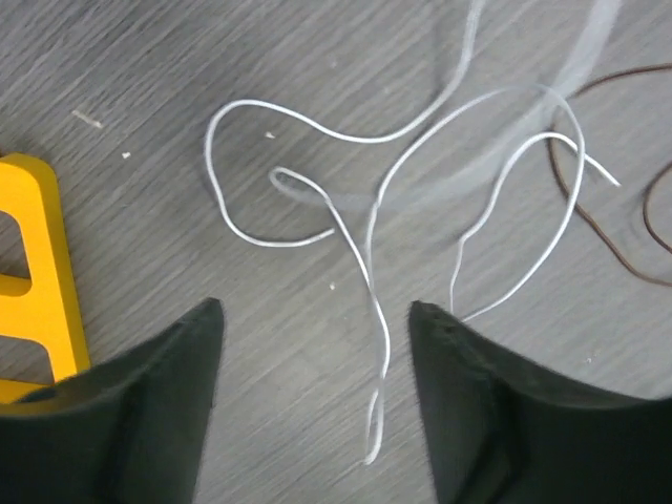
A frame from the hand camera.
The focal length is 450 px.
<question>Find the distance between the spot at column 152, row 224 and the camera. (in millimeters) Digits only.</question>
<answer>187</answer>
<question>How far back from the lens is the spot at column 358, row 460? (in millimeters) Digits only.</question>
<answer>256</answer>
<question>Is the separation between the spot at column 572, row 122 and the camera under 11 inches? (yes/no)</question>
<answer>yes</answer>
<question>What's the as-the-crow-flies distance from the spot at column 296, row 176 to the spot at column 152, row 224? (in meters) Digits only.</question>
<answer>0.063</answer>
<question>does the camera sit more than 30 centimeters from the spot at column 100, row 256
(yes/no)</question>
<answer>no</answer>
